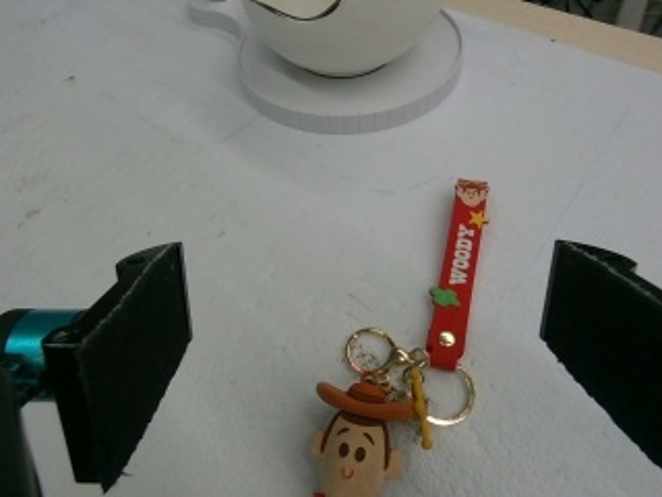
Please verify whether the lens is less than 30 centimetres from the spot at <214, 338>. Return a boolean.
True
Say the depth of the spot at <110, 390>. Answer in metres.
0.068 metres.
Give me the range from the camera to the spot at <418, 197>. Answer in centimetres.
26.1 centimetres.
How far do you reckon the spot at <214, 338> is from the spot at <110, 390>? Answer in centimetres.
15.5 centimetres.
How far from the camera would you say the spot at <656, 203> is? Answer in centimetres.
24.8 centimetres.
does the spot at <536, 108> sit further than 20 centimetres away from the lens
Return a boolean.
True
